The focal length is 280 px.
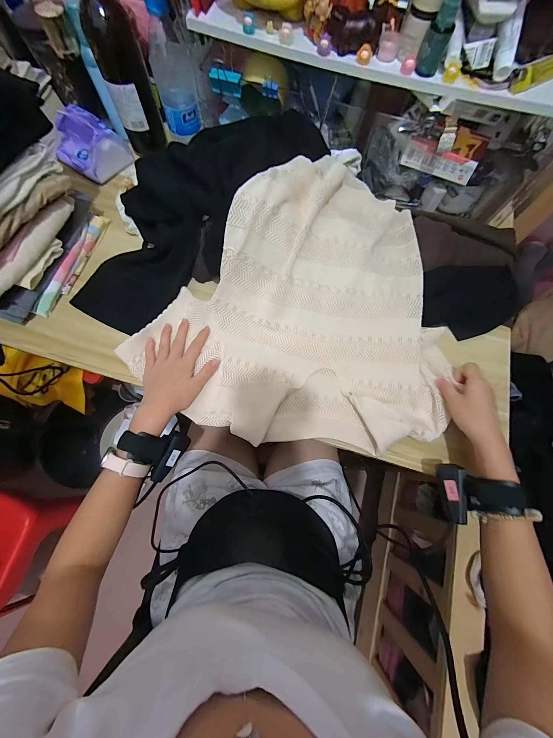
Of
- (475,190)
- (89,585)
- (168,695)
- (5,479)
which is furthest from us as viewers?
(5,479)

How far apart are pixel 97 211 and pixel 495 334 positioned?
777 millimetres

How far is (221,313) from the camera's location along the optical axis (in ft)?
1.484

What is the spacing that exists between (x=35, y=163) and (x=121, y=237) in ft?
0.531

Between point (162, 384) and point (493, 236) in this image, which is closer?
point (162, 384)

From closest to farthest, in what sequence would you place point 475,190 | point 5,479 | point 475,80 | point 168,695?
point 168,695 < point 475,80 < point 475,190 < point 5,479

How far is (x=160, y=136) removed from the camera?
1.881 ft

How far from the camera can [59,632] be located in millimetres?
245

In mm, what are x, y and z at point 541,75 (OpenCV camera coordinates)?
(361, -398, 377)

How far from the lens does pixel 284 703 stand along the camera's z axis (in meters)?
0.193

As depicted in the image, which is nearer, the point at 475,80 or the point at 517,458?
the point at 475,80

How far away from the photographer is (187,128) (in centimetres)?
52.0

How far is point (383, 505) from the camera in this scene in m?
0.841

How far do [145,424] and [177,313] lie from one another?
19.7 cm

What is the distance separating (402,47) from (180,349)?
20.99 inches

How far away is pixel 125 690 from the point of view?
0.564ft

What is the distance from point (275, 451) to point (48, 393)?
75.9cm

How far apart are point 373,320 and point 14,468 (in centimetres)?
121.3

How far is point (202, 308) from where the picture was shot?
1.493 ft

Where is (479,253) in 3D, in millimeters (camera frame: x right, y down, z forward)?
(371, -211, 507)

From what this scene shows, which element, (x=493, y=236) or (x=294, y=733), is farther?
(x=493, y=236)

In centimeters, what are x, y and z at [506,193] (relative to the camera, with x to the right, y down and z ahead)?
(42.2, -32.0, 50.7)

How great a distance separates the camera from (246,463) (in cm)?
57.7
